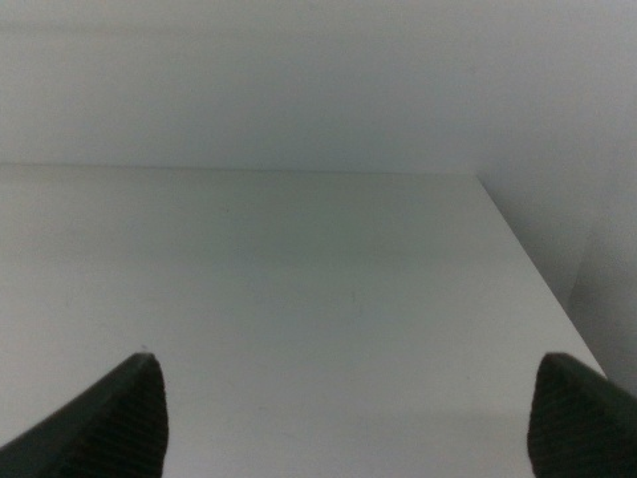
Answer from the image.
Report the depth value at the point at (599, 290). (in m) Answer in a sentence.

That's 0.686 m.

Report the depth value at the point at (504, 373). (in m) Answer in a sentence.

That's 0.379 m.

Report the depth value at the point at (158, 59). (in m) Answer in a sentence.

That's 0.581 m.

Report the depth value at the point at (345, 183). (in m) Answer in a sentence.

That's 0.635 m.

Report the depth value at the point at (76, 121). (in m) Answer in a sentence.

That's 0.609 m.

